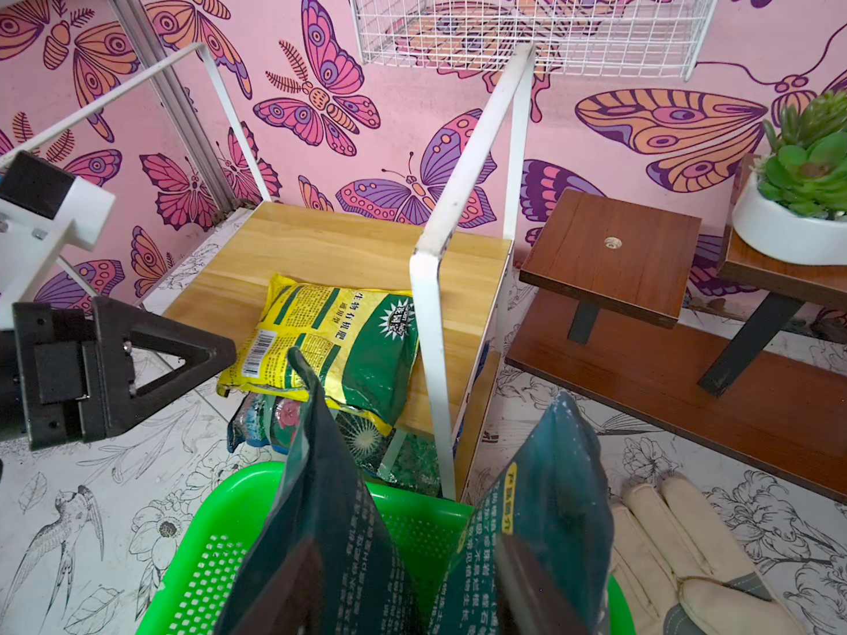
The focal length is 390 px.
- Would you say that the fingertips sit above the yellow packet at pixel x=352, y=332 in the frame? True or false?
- false
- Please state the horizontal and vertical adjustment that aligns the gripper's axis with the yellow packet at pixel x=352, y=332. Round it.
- left: 4 centimetres, then down: 4 centimetres
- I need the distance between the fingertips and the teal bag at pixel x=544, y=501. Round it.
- 7 centimetres
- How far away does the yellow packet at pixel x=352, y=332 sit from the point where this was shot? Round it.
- 29 centimetres
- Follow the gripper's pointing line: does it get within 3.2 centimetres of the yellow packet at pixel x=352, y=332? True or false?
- false
